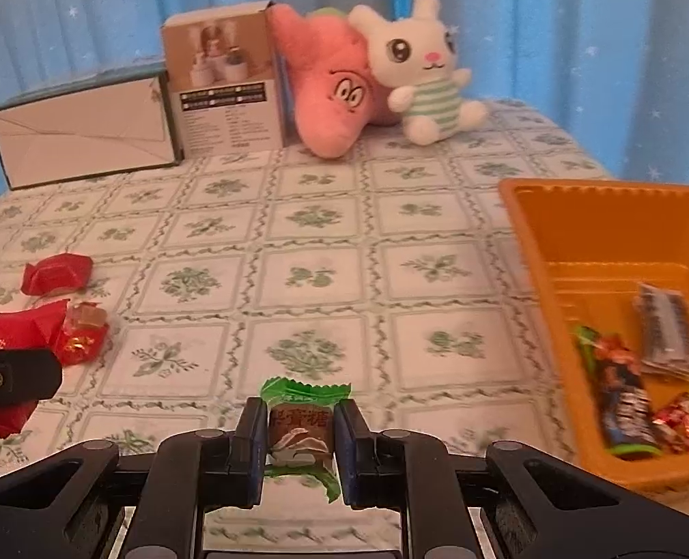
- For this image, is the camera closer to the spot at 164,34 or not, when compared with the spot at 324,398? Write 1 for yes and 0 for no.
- 0
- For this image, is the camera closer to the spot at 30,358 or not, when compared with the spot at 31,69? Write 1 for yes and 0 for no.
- 1
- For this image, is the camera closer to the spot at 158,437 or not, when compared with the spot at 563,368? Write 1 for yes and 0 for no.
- 0
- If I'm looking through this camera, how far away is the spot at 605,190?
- About 381 millimetres
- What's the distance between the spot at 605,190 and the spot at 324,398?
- About 343 millimetres
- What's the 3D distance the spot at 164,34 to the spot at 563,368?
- About 573 millimetres
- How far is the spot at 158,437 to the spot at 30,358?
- About 161 millimetres
